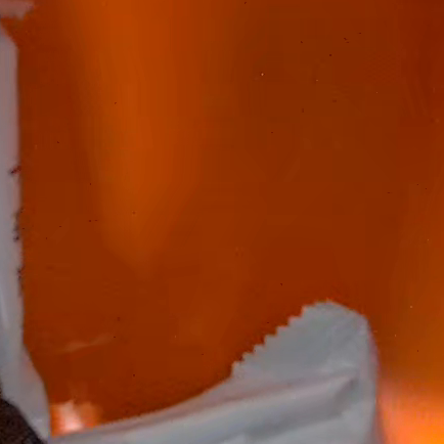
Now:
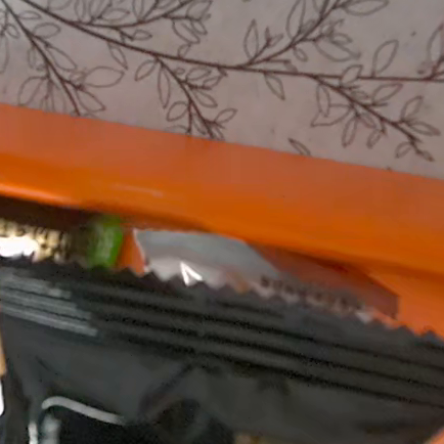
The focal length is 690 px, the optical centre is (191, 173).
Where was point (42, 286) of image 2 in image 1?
moved
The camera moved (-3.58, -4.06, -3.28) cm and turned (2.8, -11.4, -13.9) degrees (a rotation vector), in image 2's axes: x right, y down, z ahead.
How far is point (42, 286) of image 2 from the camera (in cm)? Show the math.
Match in image 1: it moved, so can't triangulate
Estimated depth ≈ 7.8 cm
